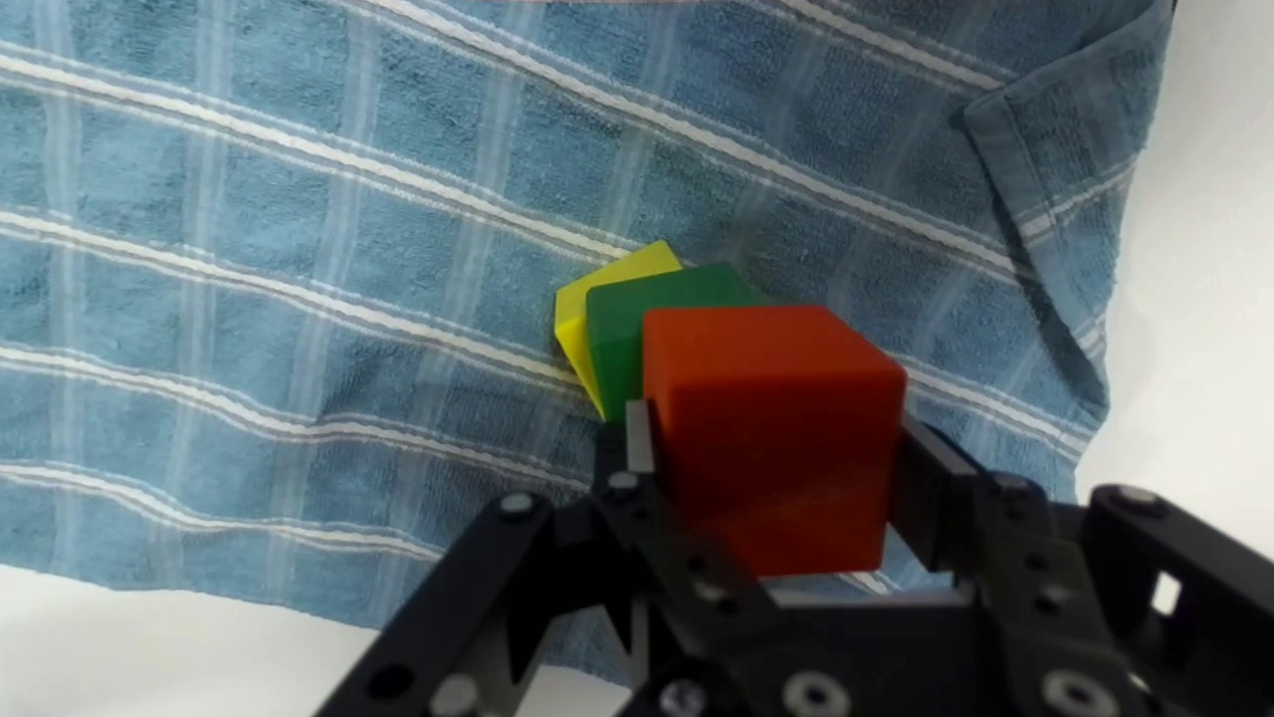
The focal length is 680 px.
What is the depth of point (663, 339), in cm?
16.1
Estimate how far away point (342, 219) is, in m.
0.26
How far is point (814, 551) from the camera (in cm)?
15.0
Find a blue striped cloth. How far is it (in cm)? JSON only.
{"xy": [320, 180], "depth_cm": 25.6}
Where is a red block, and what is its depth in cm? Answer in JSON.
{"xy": [776, 389], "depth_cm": 13.7}
